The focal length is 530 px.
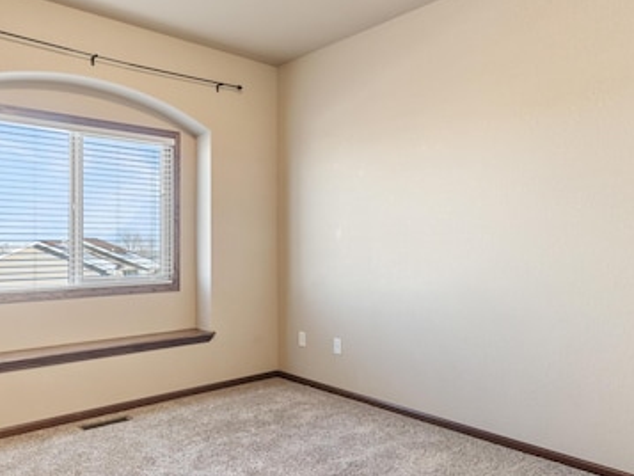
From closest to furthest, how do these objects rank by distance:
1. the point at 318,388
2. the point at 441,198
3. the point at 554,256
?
the point at 554,256
the point at 441,198
the point at 318,388

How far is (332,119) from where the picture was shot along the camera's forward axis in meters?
4.26

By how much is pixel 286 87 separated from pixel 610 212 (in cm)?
283

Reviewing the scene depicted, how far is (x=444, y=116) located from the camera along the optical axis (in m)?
3.50

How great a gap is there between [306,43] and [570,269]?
2582 mm

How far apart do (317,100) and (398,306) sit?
1812 mm

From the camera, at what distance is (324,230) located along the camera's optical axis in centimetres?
434

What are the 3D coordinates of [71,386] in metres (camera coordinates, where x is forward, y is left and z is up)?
(3.49, 1.65, -0.99)

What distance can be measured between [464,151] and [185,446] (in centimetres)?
245

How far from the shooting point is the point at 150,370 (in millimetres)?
3892

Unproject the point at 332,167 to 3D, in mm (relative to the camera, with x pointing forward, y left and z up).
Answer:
(4263, -117, 562)

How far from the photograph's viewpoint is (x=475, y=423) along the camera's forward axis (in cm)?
335

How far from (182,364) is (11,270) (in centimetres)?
140

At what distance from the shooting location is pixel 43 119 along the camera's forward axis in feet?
11.7

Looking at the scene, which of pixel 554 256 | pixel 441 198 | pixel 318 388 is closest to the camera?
pixel 554 256

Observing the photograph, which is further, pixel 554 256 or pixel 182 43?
pixel 182 43

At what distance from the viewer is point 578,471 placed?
9.35 ft

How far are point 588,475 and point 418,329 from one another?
1242 mm

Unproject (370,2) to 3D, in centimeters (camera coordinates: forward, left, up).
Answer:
(352, -34, 155)

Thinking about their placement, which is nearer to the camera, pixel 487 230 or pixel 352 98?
pixel 487 230

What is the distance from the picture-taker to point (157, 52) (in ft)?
12.8

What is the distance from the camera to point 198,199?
14.4 ft

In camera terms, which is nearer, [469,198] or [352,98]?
[469,198]
